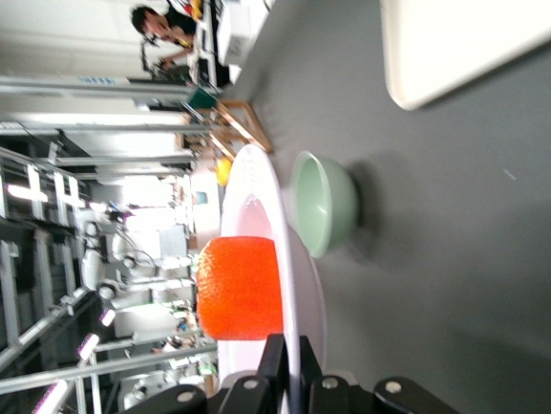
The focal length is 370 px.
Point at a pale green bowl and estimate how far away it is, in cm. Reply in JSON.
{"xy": [312, 182], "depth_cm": 52.0}
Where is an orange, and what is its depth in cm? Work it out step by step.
Location: (239, 281)
Opposite edges: (239, 236), (239, 339)
Span in the image = 339 - 236 = 103 px
True span ≈ 5.7 cm
Depth = focal length * true span / span in the image = 370 * 5.7 / 103 = 20.5 cm
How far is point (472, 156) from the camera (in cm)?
29.6
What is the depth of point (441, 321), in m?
0.346
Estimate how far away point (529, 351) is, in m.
0.259
